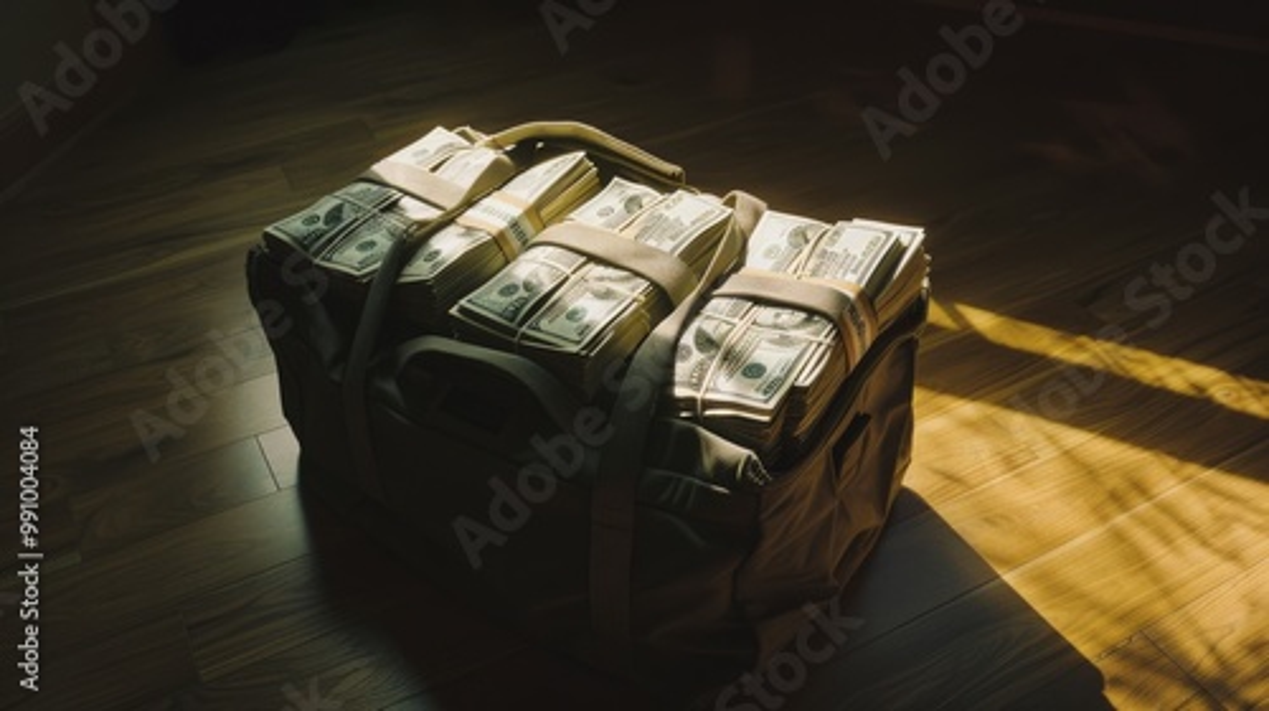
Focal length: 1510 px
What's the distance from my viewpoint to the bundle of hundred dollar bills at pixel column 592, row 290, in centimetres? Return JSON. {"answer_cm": 83.3}
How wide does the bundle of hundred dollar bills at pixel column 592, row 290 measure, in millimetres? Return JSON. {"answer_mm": 81}
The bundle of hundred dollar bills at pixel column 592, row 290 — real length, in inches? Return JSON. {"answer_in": 5.8}
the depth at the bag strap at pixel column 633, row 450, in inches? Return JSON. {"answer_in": 30.5}
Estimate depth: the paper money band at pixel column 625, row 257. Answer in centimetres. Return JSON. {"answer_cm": 84.6}
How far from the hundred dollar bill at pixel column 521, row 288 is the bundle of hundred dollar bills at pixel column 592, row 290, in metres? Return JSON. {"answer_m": 0.041}
